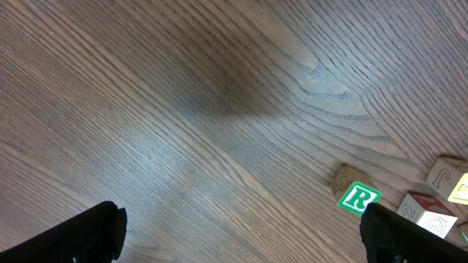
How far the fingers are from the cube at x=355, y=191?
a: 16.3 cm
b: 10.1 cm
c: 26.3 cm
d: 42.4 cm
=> a
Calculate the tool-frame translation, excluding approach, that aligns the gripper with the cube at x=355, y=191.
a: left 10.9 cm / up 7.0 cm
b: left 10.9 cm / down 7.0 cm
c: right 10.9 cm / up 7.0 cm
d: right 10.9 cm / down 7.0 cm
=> d
